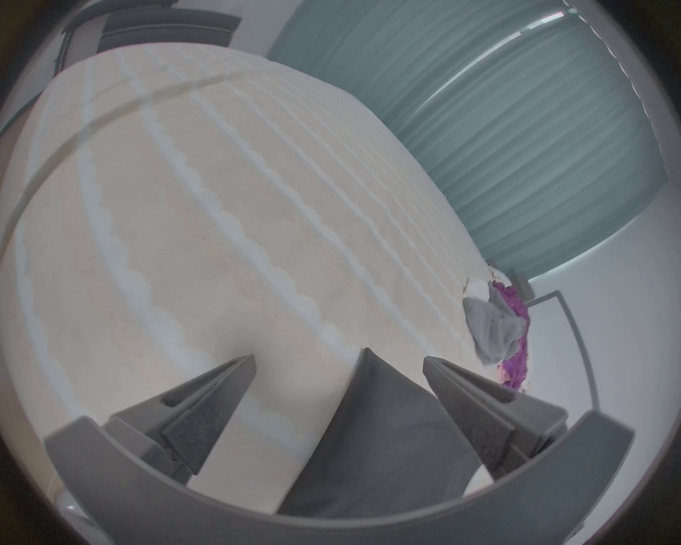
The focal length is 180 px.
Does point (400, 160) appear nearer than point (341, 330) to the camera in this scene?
No

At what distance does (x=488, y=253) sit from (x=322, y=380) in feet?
5.812

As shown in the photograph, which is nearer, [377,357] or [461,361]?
[377,357]

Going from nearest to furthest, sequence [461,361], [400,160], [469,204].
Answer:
[461,361], [400,160], [469,204]

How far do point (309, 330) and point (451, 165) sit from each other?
5.028ft

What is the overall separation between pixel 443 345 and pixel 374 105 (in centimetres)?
163.2

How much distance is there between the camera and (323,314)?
142 millimetres

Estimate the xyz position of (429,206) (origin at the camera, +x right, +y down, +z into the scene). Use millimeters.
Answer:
(283, -211, 529)

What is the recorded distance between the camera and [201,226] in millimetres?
107

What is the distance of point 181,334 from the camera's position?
78mm

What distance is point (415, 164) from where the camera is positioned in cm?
81.8

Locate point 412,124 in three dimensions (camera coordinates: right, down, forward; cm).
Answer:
(53.0, -108.9, 106.1)

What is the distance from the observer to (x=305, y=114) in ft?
0.945

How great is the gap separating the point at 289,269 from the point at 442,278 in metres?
0.313

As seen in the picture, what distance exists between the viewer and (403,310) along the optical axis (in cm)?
21.0

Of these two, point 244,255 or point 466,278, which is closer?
point 244,255

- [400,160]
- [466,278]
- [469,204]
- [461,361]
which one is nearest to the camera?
[461,361]

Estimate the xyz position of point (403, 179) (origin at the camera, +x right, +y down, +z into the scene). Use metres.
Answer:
(0.181, -0.266, 0.474)

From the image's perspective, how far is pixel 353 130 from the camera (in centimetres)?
40.7

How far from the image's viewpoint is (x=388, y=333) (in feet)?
0.586

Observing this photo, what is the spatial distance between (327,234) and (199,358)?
0.480ft

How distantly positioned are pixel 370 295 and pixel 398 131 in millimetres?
1502

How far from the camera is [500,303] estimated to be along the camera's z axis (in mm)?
392
